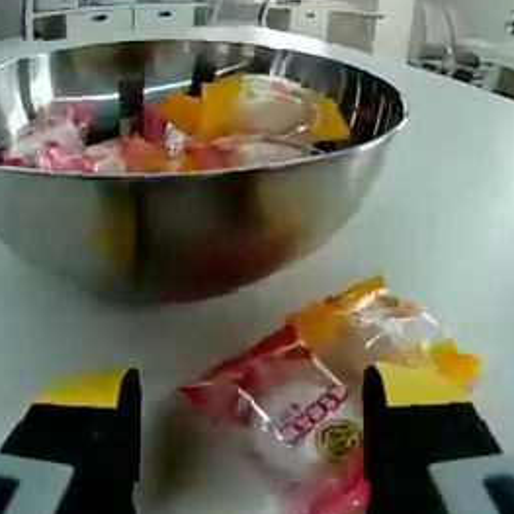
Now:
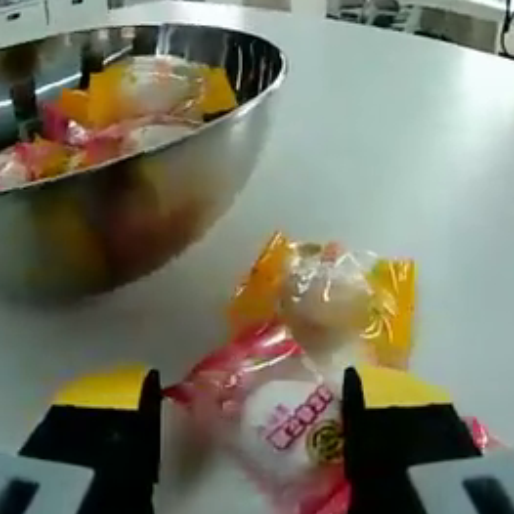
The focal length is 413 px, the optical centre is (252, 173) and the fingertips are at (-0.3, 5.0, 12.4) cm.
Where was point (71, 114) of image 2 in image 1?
[172, 119]
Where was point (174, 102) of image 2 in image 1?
[289, 125]
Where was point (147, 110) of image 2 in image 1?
[260, 128]
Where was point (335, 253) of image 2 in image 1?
[402, 300]
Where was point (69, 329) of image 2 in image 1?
[139, 330]
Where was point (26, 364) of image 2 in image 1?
[92, 354]
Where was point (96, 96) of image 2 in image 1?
[210, 105]
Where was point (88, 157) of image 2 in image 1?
[193, 163]
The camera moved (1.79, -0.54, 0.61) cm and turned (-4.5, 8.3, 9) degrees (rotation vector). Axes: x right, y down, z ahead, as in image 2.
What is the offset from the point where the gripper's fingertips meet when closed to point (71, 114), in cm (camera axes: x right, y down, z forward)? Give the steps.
Match in image 1: (172, 119)
Lens distortion: too large to triangulate
Estimated depth ≈ 18.4 cm
Right of the camera ≈ -8.7 cm
Down from the camera ≈ -2.8 cm
Offset = (right, down, depth) - fingertips = (-8.7, -2.8, 18.4) - (-0.3, 5.0, 12.4) = (-8.4, -7.8, 6.0) cm
Would the fingertips close on that exact spot? no
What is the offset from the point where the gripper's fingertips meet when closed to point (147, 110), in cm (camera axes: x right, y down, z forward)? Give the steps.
Match in image 1: (260, 128)
Lens distortion: small
Corrected for the turn = (260, 128) rotated by (4.5, -8.3, -9) degrees = (190, 98)
Shift in x = 190 - 147 = 43 px
Pixels from centre = 190 - 252 = -62 px
Depth = (focal length * move right - pixels from centre * move ahead) / shift = (413 * 1.79 - (-62) * 0.61) / 43 = (739.27 - (-37.82)) / 43 = 777.09 / 43 = 18.1 cm
Right of the camera = (x - centre x) * depth / focal length = (147 - 252) * 18.1 / 413 = -4.6 cm
Down from the camera = (y - centre y) * depth / focal length = (110 - 173) * 18.1 / 413 = -2.8 cm
Offset = (right, down, depth) - fingertips = (-4.6, -2.8, 18.1) - (-0.3, 5.0, 12.4) = (-4.3, -7.8, 5.7) cm
Would the fingertips close on that exact spot? no
